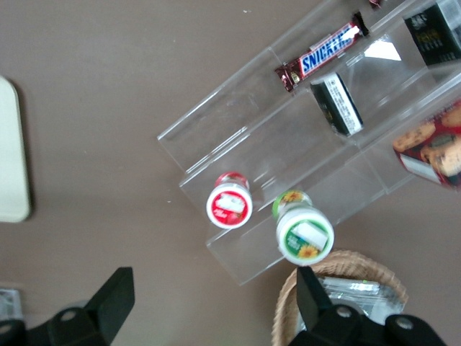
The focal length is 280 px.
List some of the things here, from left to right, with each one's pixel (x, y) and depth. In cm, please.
white plastic object: [14, 198]; 52.2 cm
white green lidded jar: [230, 205]; 33.1 cm
clear acrylic display stand: [281, 140]; 40.0 cm
snickers candy bar: [292, 73]; 41.7 cm
white green lidded jar: [305, 236]; 27.2 cm
black box: [330, 91]; 32.4 cm
woven basket: [344, 264]; 50.9 cm
clear plastic package: [375, 300]; 47.2 cm
red cookie box: [431, 151]; 26.6 cm
black box: [435, 30]; 31.3 cm

